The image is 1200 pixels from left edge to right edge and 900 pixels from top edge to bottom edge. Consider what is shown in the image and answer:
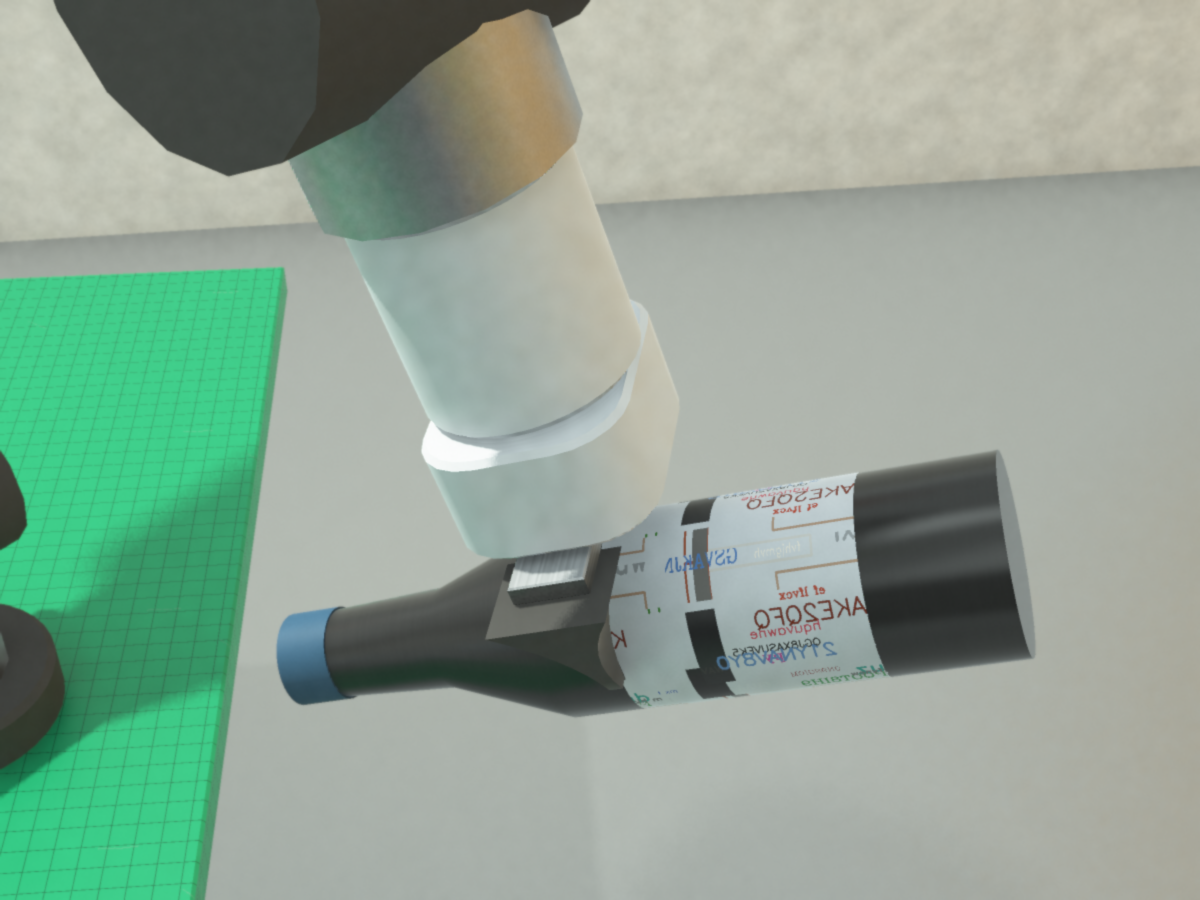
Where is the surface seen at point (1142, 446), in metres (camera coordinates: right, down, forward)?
(0.836, -0.005, 2.542)

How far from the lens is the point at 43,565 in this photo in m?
1.08

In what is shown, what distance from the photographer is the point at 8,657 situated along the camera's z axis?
96.1 centimetres

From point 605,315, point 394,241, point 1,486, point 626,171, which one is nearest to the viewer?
point 394,241

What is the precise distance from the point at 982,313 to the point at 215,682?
6.849 feet

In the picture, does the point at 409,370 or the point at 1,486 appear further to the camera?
the point at 1,486

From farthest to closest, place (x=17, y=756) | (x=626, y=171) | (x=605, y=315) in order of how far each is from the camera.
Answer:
(x=626, y=171)
(x=17, y=756)
(x=605, y=315)

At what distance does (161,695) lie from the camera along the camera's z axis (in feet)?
3.23

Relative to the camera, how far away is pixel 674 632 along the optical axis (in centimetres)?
47.0

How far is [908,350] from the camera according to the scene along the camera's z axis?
108.40 inches

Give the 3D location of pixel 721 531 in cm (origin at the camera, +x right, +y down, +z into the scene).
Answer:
(3.5, 2.3, 47.3)

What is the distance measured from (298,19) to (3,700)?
2.298 ft

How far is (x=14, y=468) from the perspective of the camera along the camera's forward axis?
1160 mm

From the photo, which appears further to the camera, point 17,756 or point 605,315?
point 17,756

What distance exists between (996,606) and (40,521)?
826mm

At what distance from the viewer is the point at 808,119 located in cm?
310.0

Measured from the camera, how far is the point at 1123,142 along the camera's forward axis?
3216 mm

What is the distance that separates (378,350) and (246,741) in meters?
0.88

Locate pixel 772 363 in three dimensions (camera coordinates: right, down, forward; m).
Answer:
(0.285, -0.143, 2.724)

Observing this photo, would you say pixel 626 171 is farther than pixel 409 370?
Yes

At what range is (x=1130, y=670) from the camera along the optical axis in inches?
84.97

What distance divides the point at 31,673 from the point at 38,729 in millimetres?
32

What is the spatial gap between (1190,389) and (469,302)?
8.074 ft
